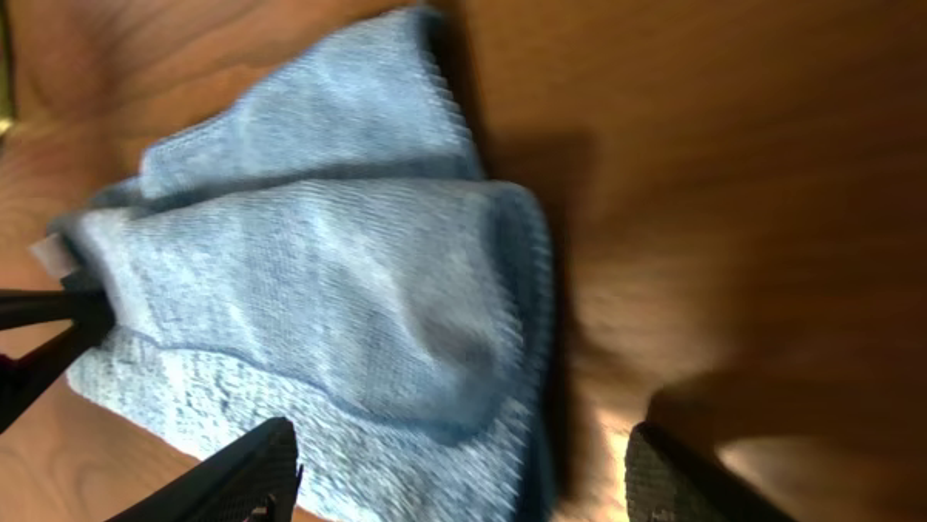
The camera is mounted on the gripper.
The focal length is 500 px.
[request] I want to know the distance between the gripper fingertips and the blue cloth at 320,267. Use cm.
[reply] ~6.7 cm
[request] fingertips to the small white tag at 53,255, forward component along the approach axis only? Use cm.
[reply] ~16.6 cm
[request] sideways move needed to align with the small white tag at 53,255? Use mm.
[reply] left by 214 mm
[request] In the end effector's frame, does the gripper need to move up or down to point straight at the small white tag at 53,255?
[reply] down
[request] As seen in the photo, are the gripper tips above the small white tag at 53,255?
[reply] no
